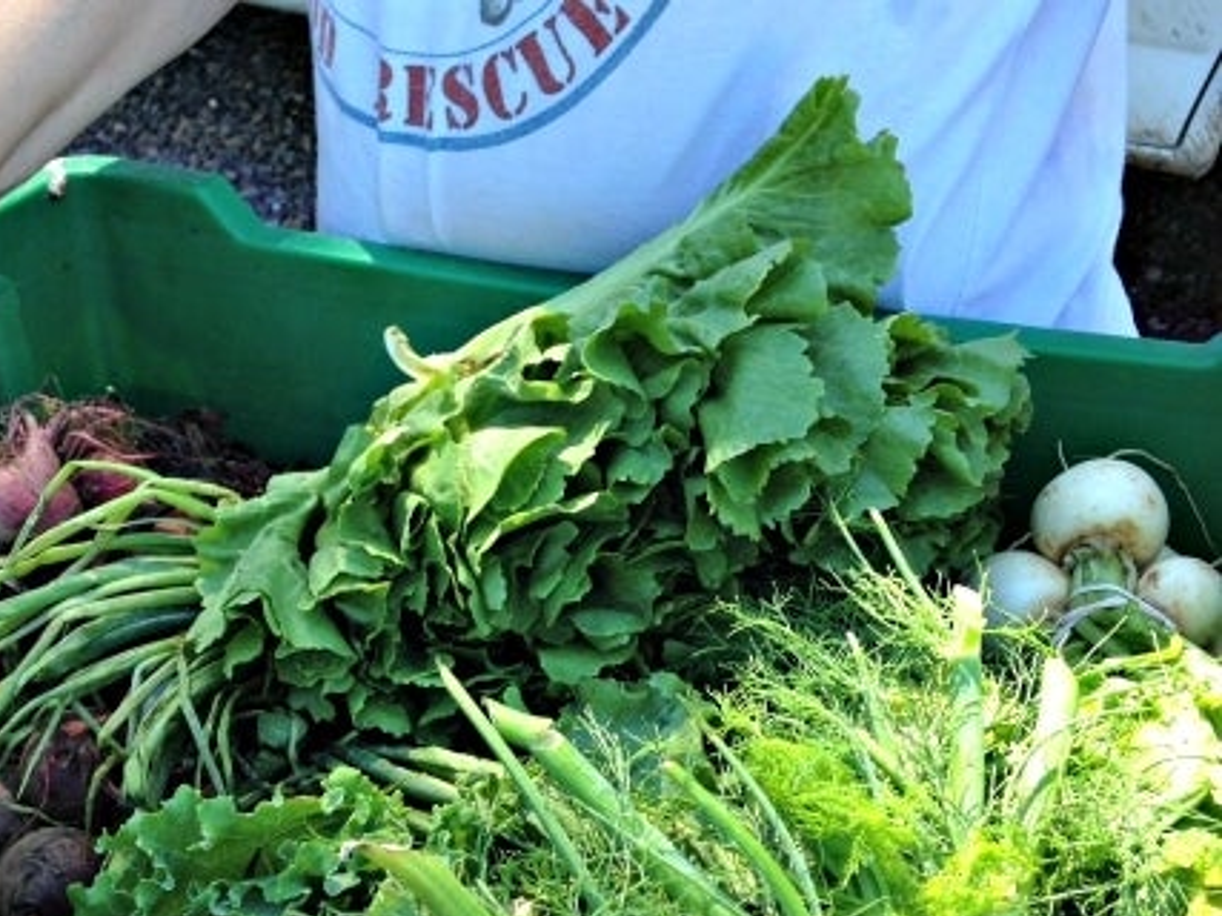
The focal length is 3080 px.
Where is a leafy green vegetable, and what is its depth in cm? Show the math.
Position in the image: (628, 453)
Edge pixels: (210, 648), (1011, 339)
Size in pixels = sqrt((1011 - 210)**2 + (648 - 339)**2) = 859 px
True size ~ 32.6 cm
Depth = focal length * true size / size in pixels = 3080 * 32.6 / 859 = 116.9 cm
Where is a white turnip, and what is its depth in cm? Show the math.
Position in the image: (1100, 513)
Edge pixels: (1031, 516), (1166, 510)
Size in pixels = sqrt((1166 - 1031)**2 + (516 - 510)**2) = 135 px
True size ~ 5.5 cm
Depth = focal length * true size / size in pixels = 3080 * 5.5 / 135 = 125.5 cm
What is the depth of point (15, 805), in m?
1.170
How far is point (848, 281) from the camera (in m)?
1.211
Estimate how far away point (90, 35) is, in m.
1.367
